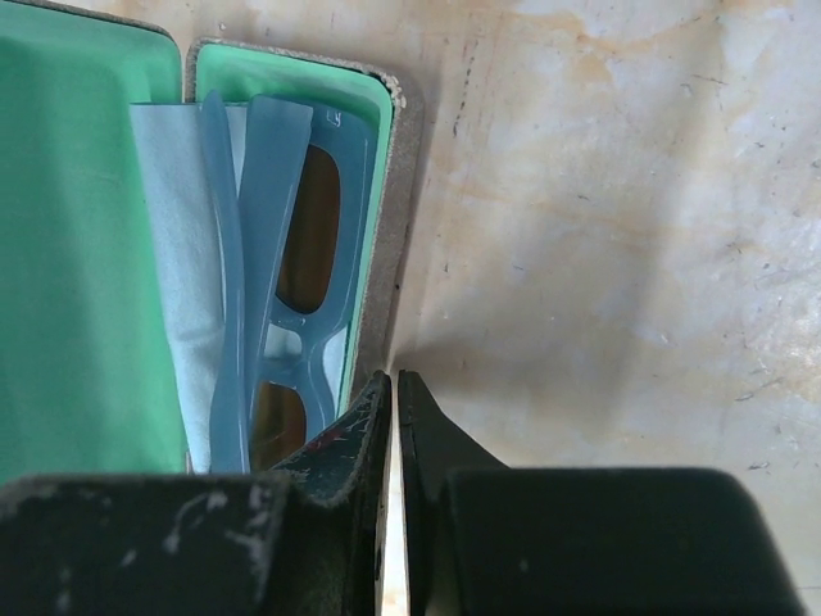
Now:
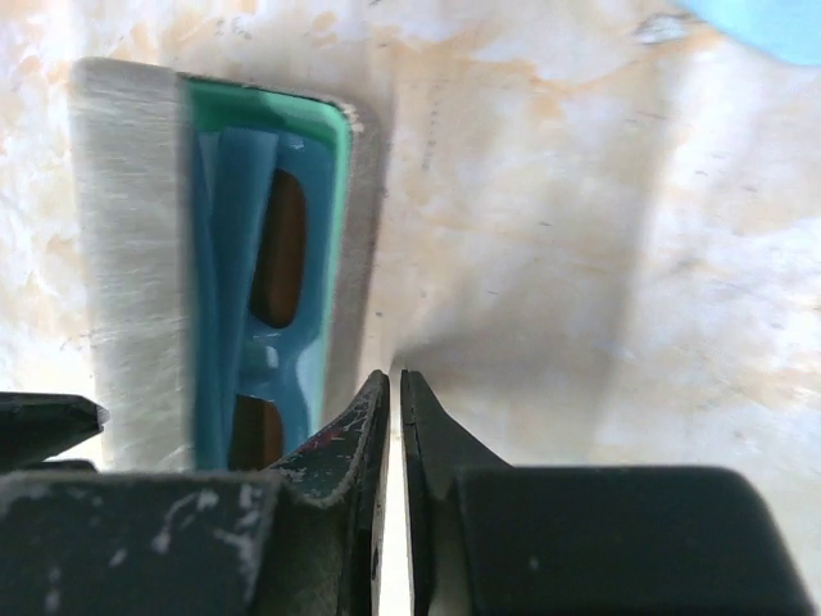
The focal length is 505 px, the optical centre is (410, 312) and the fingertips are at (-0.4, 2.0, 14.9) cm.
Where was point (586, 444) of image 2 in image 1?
[612, 432]
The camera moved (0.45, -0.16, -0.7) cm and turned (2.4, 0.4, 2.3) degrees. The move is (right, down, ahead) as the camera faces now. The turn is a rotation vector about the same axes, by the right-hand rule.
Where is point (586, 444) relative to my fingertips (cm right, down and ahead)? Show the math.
Match in image 1: (612, 432)
Lens distortion: small
Without the rotation = (612, 432) rotated by (-2.4, -0.4, -2.3) degrees = (615, 446)
Parallax in x = 615 - 586 = 29 px
Pixels from centre = 615 - 410 = 205 px
Depth = (focal length * move right - pixels from centre * move ahead) / parallax = (505 * 0.45 - 205 * (-0.7)) / 29 = (227.25 - (-143.5)) / 29 = 370.75 / 29 = 12.8 cm
Right of the camera = (x - centre x) * depth / focal length = (586 - 410) * 12.8 / 505 = 4.5 cm
Down from the camera = (y - centre y) * depth / focal length = (444 - 312) * 12.8 / 505 = 3.3 cm
From the fingertips = (right, down, depth) - fingertips = (4.5, 3.3, 12.8) - (-0.4, 2.0, 14.9) = (4.9, 1.3, -2.1) cm
If I closed now, would that point be between the fingertips? maybe
